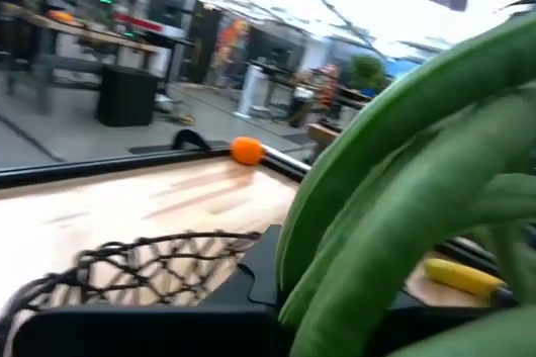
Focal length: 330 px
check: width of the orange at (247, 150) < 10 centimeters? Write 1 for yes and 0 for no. 1
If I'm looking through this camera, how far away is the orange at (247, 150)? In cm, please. 79 centimeters.
